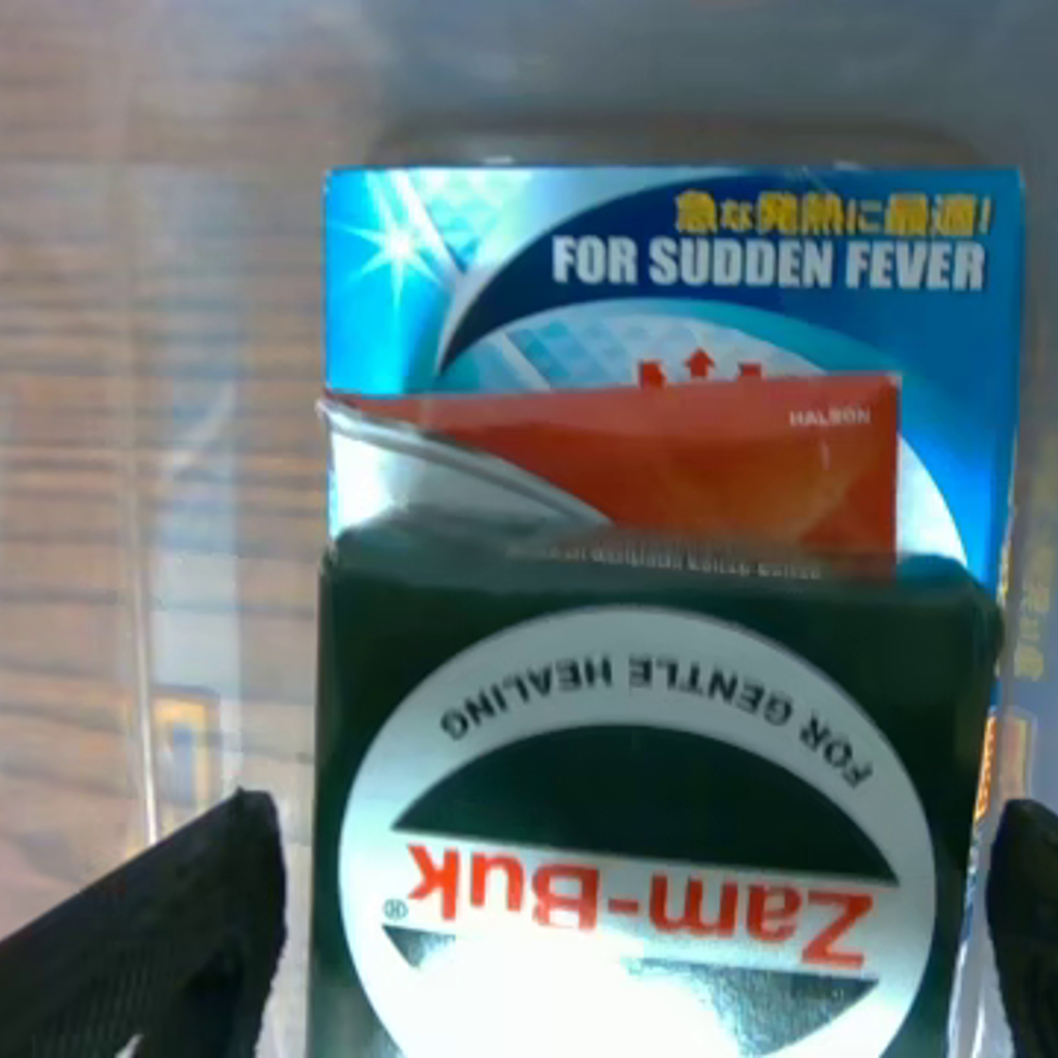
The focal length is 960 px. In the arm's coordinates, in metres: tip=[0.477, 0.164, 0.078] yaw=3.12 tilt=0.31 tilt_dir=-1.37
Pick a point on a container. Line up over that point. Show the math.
Container: at (72, 151)
Going straight down, the gripper lands at: (633, 875)
Error right in the image ≈ -0.112 m
Error up in the image ≈ 0.093 m
Image right, in the arm's axes = (cos(yaw), sin(yaw)) = (cos(3.12), sin(3.12)) = (-1.000, 0.022)
Image up, in the arm's axes = (-sin(yaw), cos(yaw)) = (-0.022, -1.000)
Move = error right · image right + error up · image up = -0.112 · (-1.000, 0.022) + 0.093 · (-0.022, -1.000) = (0.110, -0.095) m
New position = tip + move = (0.477, 0.164) + (0.110, -0.095) = (0.587, 0.069) m
Length of the move = √(0.110² + (-0.095)²) = 0.145 m
Already lined up (within 0.02 m)? 0.145 ≥ 0.02, so no
